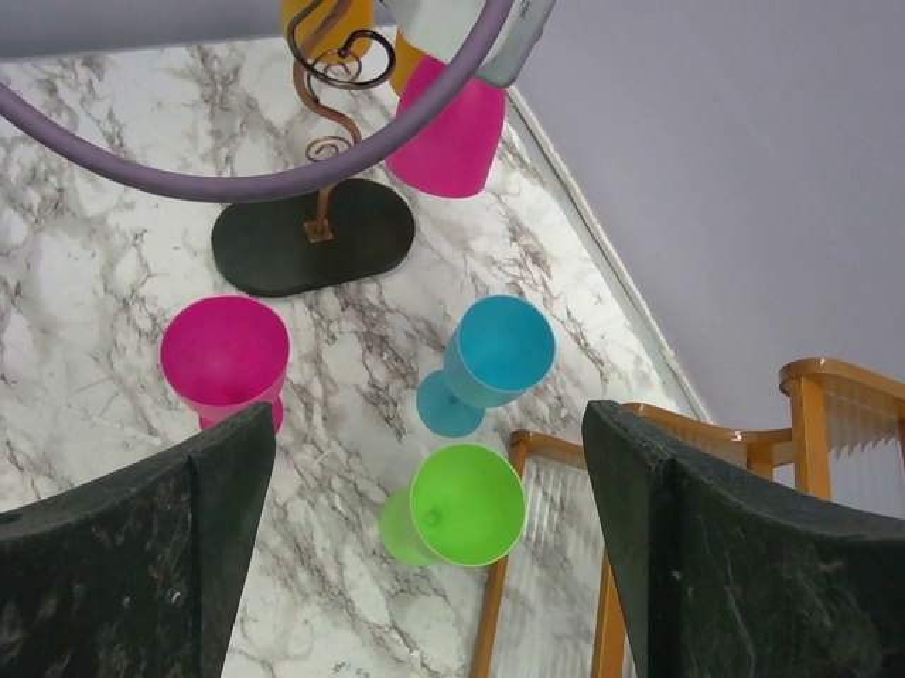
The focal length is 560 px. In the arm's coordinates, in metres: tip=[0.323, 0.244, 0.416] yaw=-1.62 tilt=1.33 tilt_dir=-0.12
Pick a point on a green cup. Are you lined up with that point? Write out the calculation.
Green cup: at (460, 514)
Spot straight below the gripper: (322, 546)
Offset right in the picture ≈ 0.105 m
Offset up in the picture ≈ 0.020 m
Picture right, in the arm's axes = (cos(yaw), sin(yaw)) = (cos(-1.62), sin(-1.62)) = (-0.049, -0.999)
Picture up, in the arm's axes = (-sin(yaw), cos(yaw)) = (0.999, -0.049)
Move = offset right × picture right + offset up × picture up = 0.105 × (-0.049, -0.999) + 0.020 × (0.999, -0.049) = (0.015, -0.106) m
Goal = tip + move = (0.323, 0.244) + (0.015, -0.106) = (0.338, 0.138) m
Distance to move = √(0.015² + (-0.106)²) = 0.107 m
Lined up (within 0.02 m)? 0.107 ≥ 0.02, so no
